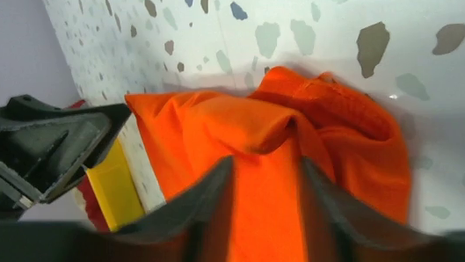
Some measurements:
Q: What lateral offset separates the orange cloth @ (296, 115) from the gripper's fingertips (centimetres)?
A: Right: 1.3 centimetres.
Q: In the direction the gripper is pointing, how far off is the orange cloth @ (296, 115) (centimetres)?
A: 2.0 centimetres.
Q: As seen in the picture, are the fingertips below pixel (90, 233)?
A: No.
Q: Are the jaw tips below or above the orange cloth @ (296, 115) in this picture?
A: Below.
